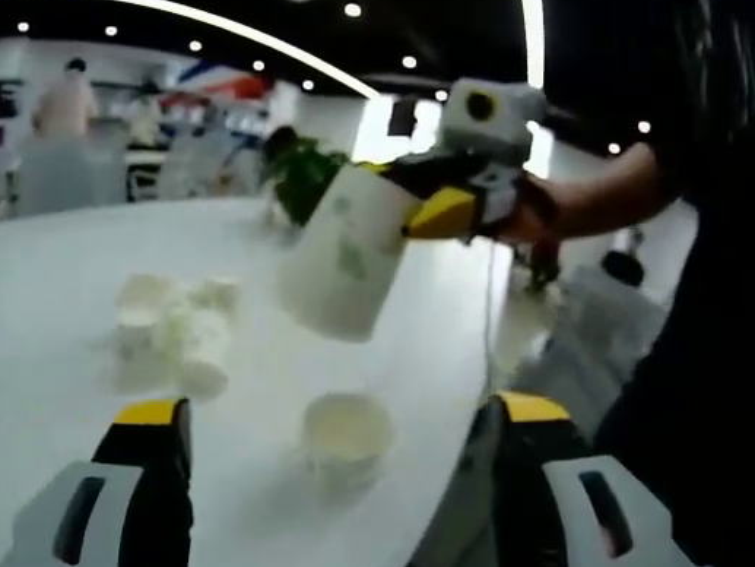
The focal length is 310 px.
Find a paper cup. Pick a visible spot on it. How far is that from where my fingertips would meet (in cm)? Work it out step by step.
Where the fingertips would meet: at (327, 387), depth ~ 12.4 cm
Paper cup: at (338, 272), depth ~ 15.6 cm
Forward = object depth - fingertip depth = 15.6 - 12.4 = 3.2 cm
Right of the fingertips ~ 0.5 cm
Down from the fingertips ~ -4.8 cm
Straight-line distance = sqrt(forward**2 + right**2 + down**2) = sqrt(3.2**2 + 0.5**2 + (-4.8)**2) = 5.8 cm
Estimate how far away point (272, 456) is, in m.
0.259
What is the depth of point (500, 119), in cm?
20.2
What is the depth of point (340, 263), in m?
0.155
